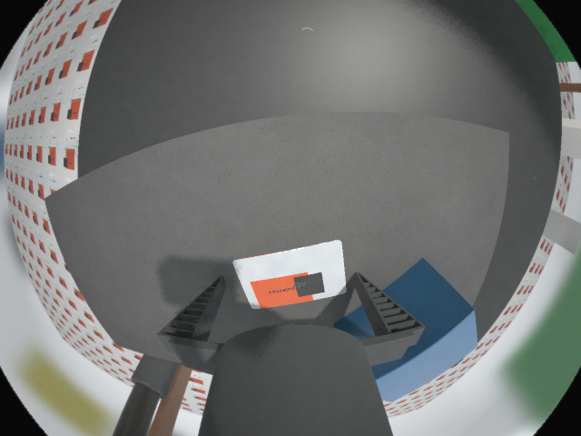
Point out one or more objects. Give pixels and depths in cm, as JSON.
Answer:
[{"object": "box", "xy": [437, 339], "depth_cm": 9.3}, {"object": "card", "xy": [292, 275], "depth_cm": 15.8}]

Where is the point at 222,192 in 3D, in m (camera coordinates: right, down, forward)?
(-0.047, -0.018, 0.135)

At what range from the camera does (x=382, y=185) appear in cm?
13.5

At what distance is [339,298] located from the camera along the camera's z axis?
168 millimetres

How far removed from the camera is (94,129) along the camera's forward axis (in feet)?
0.37

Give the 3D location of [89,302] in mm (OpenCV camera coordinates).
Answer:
(-311, 130, 183)

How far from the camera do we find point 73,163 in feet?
2.69

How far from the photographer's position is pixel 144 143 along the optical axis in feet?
0.40

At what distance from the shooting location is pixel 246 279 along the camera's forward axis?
15.8 cm

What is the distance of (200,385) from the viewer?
5.443 ft

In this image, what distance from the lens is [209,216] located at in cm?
14.1
